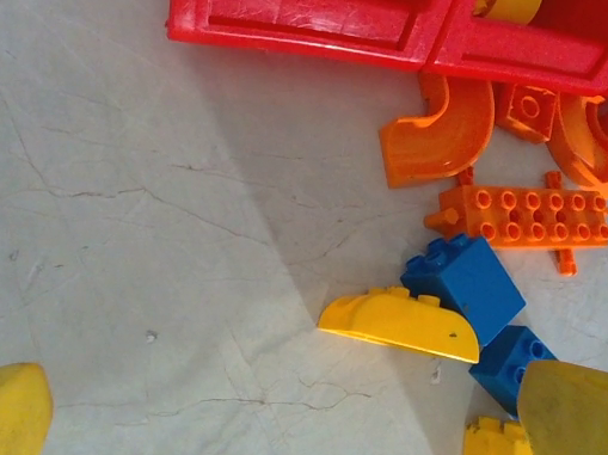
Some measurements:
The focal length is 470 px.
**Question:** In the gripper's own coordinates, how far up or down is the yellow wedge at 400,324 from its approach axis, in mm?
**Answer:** Move the gripper 52 millimetres down.

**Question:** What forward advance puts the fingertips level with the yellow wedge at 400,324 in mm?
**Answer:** 83 millimetres forward.

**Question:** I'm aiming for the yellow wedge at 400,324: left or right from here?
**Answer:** It's right for the yellow wedge at 400,324.

